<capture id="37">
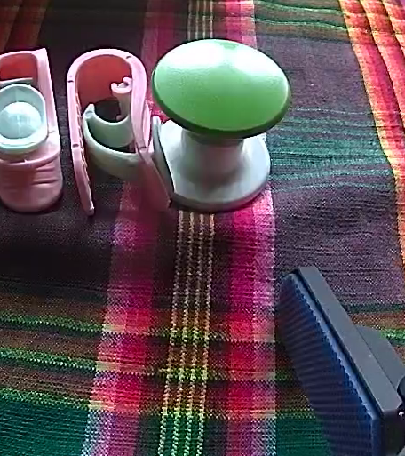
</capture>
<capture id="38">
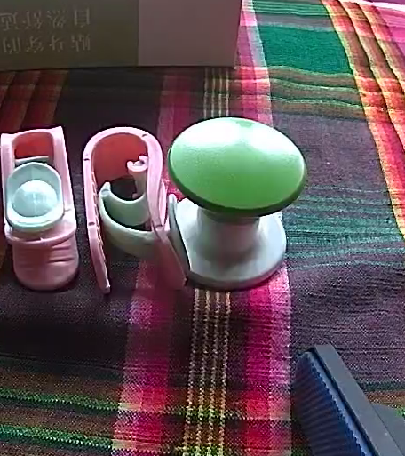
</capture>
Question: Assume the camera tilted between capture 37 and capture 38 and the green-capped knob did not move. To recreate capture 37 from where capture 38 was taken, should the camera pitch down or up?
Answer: Down

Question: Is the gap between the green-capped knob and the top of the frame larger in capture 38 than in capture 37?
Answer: Yes

